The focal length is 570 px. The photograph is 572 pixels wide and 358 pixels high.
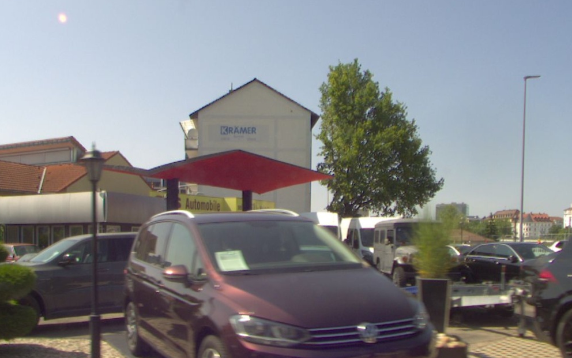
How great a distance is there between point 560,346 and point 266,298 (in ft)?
13.6

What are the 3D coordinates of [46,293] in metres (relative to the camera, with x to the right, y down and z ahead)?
(-4.22, 1.90, 9.49)

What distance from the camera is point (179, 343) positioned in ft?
21.8

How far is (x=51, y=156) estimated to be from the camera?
1595 inches

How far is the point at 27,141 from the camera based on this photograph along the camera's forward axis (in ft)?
135

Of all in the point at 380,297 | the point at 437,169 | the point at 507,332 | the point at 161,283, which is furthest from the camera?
the point at 437,169

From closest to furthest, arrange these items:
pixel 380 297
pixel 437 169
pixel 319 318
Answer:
pixel 319 318
pixel 380 297
pixel 437 169

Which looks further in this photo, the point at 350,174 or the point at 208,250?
the point at 350,174

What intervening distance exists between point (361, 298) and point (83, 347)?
4484mm

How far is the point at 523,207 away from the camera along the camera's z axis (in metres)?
32.7

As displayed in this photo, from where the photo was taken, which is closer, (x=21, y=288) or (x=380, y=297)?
(x=380, y=297)

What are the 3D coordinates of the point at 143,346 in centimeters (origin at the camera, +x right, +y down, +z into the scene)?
(-165, 186, 631)

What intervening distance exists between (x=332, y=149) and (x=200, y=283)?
51431 mm

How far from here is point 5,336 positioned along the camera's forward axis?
625 centimetres

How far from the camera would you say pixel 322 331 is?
3.76 m

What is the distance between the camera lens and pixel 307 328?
3709 millimetres

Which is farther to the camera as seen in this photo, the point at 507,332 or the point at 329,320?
the point at 507,332

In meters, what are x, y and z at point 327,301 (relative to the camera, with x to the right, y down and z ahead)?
(0.29, 0.84, 4.00)

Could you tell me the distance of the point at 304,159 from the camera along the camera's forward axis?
170ft

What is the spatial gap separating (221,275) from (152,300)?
4.91 ft

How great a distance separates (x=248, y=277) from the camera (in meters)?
4.38

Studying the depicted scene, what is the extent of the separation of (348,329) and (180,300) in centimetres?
155

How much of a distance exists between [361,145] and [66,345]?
42669mm
